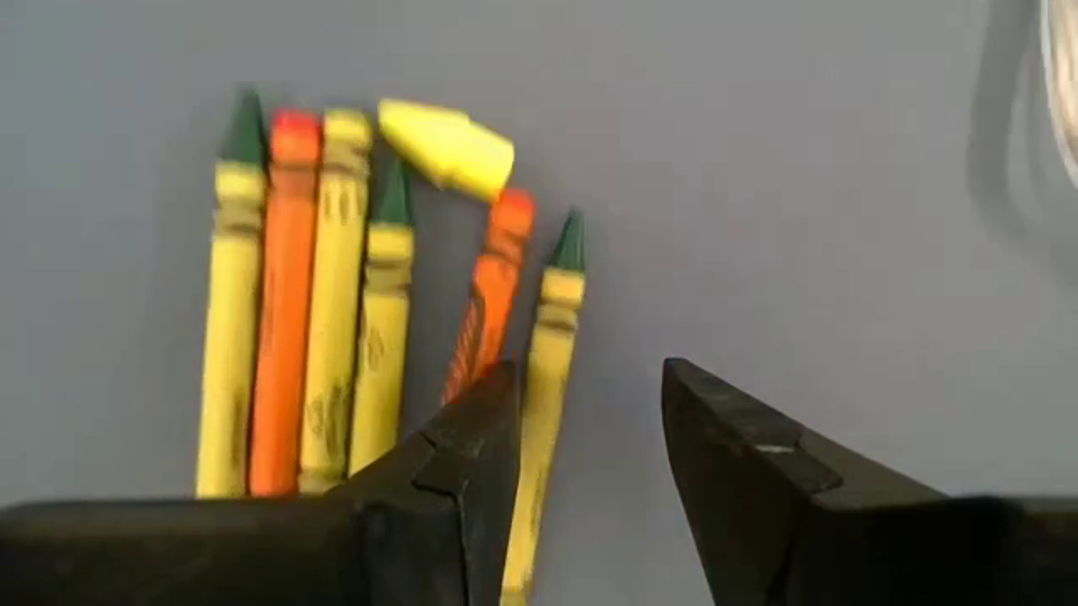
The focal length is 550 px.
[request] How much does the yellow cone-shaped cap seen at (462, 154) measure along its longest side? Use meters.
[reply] Looks like 0.025 m.
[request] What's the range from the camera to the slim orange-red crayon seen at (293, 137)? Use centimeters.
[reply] About 9.7 cm from the camera.
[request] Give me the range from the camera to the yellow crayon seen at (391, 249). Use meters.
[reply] Looks like 0.102 m.
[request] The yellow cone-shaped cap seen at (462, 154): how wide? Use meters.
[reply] Looks like 0.014 m.
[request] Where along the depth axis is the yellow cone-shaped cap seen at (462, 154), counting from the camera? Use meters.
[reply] Its depth is about 0.101 m.
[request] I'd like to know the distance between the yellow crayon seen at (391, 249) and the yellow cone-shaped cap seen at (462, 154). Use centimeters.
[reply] About 2.2 cm, straight-line.
